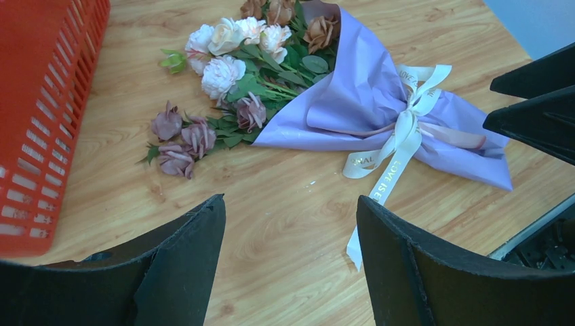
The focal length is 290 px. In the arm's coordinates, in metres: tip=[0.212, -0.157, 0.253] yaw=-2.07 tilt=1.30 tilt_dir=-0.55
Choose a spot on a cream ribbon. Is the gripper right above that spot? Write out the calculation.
Cream ribbon: at (402, 145)
Going straight down, the gripper lands at: (257, 253)
Offset right in the picture ≈ 0.197 m
Offset up in the picture ≈ 0.151 m
Picture right, in the arm's axes = (cos(yaw), sin(yaw)) = (cos(-2.07), sin(-2.07)) = (-0.479, -0.878)
Picture up, in the arm's axes = (-sin(yaw), cos(yaw)) = (0.878, -0.479)
Move = offset right · picture right + offset up · picture up = 0.197 · (-0.479, -0.878) + 0.151 · (0.878, -0.479) = (0.038, -0.245) m
Target = tip + move = (0.212, -0.157) + (0.038, -0.245) = (0.250, -0.402) m
Distance to move = √(0.038² + (-0.245)²) = 0.248 m
Lined up (within 0.02 m)? 0.248 ≥ 0.02, so no
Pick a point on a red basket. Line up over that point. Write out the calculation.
Red basket: at (53, 30)
Going straight down, the gripper lands at: (257, 253)
Offset right in the picture ≈ -0.228 m
Offset up in the picture ≈ 0.198 m
Picture right, in the arm's axes = (cos(yaw), sin(yaw)) = (cos(-2.07), sin(-2.07)) = (-0.479, -0.878)
Picture up, in the arm's axes = (-sin(yaw), cos(yaw)) = (0.878, -0.479)
Move = offset right · picture right + offset up · picture up = -0.228 · (-0.479, -0.878) + 0.198 · (0.878, -0.479) = (0.283, 0.105) m
Target = tip + move = (0.212, -0.157) + (0.283, 0.105) = (0.495, -0.052) m
Distance to move = √(0.283² + 0.105²) = 0.302 m
Already lined up (within 0.02 m)? 0.302 ≥ 0.02, so no
